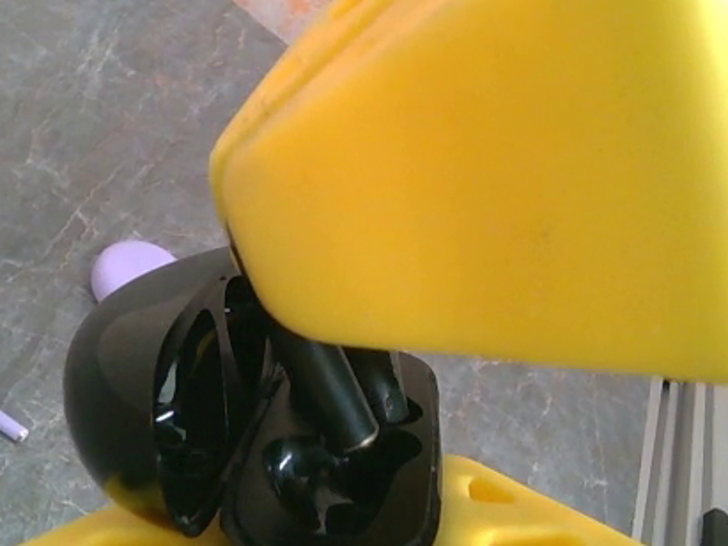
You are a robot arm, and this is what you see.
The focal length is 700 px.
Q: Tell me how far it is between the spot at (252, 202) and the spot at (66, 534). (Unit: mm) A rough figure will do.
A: Roughly 39 millimetres in a straight line.
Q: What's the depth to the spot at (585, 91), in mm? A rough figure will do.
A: Looks like 41 millimetres.
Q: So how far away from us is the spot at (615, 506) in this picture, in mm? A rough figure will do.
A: Depth: 453 millimetres.
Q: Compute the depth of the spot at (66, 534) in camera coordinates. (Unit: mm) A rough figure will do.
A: Looks like 67 millimetres.
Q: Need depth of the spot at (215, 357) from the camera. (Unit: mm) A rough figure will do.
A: I'd estimate 73 millimetres.
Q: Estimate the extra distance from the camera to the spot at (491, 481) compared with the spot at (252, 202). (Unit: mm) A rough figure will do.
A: Close to 26 millimetres.
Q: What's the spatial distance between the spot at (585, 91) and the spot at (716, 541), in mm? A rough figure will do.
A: That's roughly 512 millimetres.
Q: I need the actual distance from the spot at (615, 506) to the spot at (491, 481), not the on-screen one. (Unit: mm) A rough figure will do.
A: Somewhere around 417 millimetres.
